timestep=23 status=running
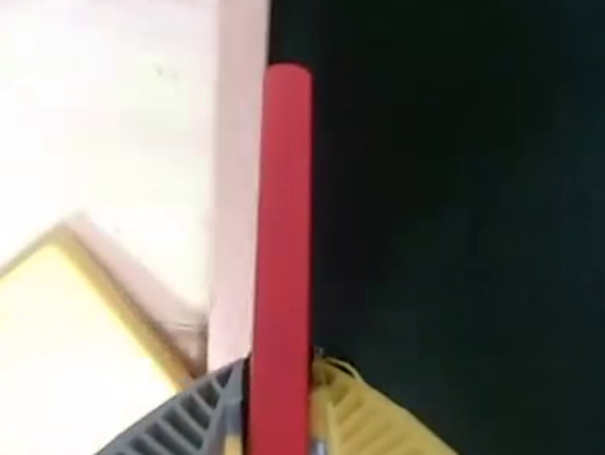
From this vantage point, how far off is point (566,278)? Approx. 18.2cm.
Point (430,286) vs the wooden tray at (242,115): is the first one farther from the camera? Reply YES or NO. YES.
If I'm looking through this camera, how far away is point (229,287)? Approx. 16.5cm.
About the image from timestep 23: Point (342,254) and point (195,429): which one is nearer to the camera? Point (195,429).
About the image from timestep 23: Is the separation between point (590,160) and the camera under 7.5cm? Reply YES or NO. NO.
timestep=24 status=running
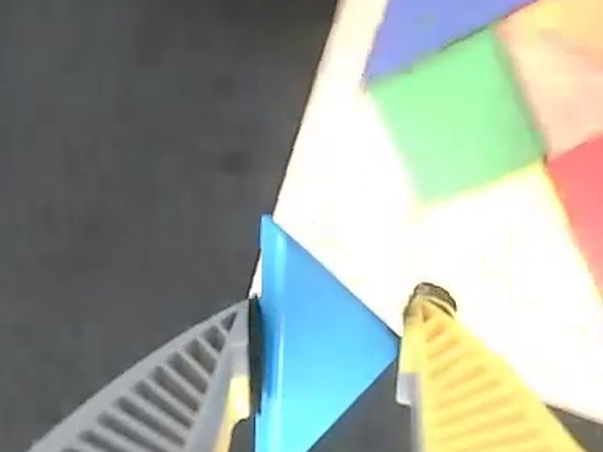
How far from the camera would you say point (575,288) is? Approx. 18.7cm.
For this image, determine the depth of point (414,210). Approx. 18.7cm.
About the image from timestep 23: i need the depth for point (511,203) Approx. 17.4cm.
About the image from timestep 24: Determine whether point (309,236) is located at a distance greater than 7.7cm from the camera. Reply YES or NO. YES.
